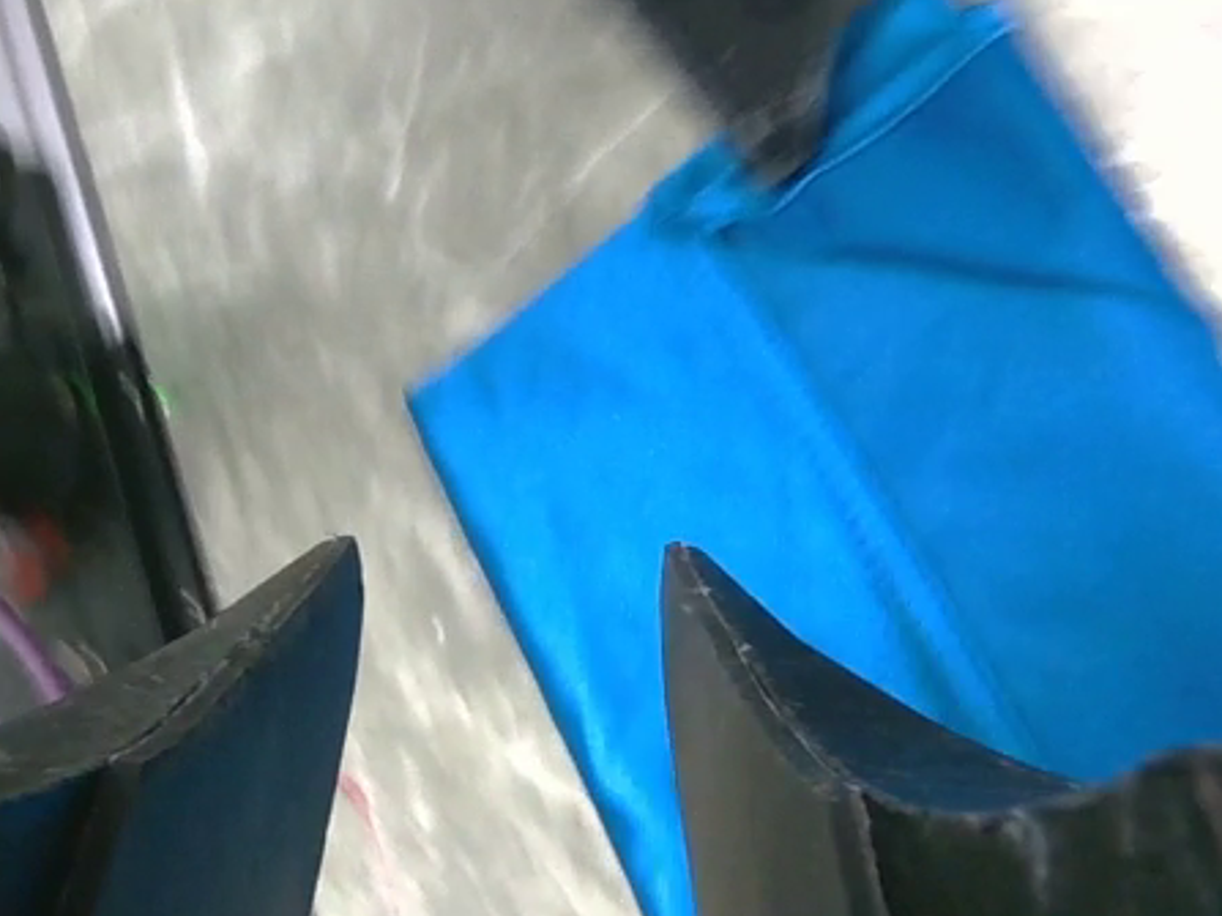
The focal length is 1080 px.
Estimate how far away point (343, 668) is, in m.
0.14
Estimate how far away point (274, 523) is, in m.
0.33
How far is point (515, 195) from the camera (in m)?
0.28
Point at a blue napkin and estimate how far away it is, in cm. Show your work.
Location: (914, 381)
Edge pixels: (524, 651), (1213, 330)
Size in pixels = √((1213 − 524)² + (651 − 330)²) = 760 px
True size ≈ 16.7 cm
Distance = focal length × true size ÷ size in pixels = 1080 × 16.7 ÷ 760 = 23.7 cm
